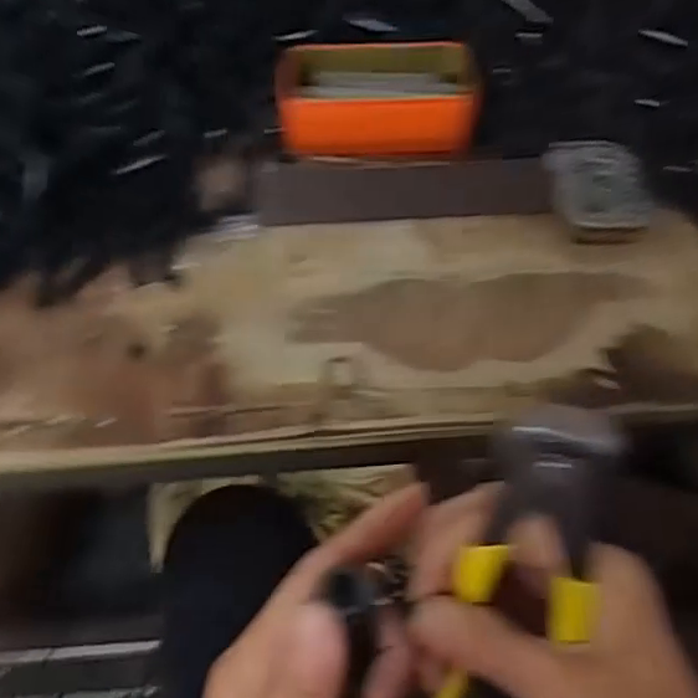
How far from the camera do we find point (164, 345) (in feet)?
1.48

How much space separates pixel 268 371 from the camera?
1.436ft

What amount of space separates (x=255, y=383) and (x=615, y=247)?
10.40 inches

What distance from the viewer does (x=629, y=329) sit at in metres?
0.45

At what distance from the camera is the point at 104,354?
0.45 metres

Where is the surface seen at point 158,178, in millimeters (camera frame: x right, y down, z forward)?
(-138, -123, 501)

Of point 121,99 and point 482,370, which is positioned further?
point 121,99

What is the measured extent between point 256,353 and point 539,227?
22.4 cm

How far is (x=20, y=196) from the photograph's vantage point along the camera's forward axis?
0.47 m

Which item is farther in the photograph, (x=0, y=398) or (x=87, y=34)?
(x=87, y=34)

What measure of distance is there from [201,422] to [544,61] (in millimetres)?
402

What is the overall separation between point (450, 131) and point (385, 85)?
0.225ft

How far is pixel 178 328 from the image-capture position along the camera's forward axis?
456 millimetres

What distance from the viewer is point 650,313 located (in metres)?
0.46

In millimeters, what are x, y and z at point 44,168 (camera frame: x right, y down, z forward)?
(-212, -126, 482)

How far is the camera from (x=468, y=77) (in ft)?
1.79

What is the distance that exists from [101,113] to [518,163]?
310 millimetres

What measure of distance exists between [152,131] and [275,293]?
0.543 ft

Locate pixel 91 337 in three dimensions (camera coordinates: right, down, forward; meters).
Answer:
(-0.169, -0.008, 0.455)

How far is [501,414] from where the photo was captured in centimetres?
42.2

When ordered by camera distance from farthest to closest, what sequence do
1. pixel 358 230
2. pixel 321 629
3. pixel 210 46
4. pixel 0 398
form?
pixel 210 46 → pixel 358 230 → pixel 0 398 → pixel 321 629

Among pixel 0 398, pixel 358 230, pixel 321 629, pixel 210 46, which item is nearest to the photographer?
pixel 321 629

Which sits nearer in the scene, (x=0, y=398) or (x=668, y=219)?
(x=0, y=398)
